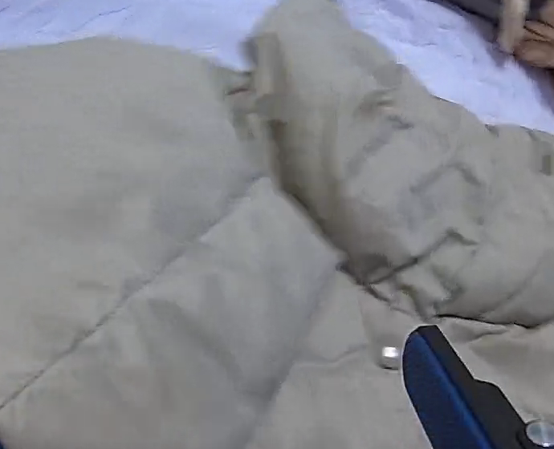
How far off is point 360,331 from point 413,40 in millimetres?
286

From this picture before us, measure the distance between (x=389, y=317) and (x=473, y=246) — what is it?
0.06 metres

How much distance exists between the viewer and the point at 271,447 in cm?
18.0

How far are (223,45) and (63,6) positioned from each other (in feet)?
0.34

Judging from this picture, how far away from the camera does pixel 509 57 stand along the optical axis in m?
0.48

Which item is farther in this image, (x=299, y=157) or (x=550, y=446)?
(x=299, y=157)

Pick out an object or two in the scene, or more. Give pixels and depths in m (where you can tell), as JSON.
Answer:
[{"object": "jacket", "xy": [88, 236]}, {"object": "snap button", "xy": [384, 355], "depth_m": 0.220}]

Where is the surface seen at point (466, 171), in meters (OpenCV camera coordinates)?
(0.100, -0.027, 0.245)

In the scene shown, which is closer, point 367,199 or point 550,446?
point 550,446

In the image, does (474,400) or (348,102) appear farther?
(348,102)

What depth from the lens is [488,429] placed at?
80 mm

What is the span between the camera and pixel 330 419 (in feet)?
0.64

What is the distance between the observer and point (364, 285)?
0.23 m

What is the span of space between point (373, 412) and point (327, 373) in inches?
1.12

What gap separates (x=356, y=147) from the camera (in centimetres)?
21.3

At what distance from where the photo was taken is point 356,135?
0.700 feet

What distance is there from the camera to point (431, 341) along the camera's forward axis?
0.11 m

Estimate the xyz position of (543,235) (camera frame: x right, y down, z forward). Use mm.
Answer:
(142, 7, 236)
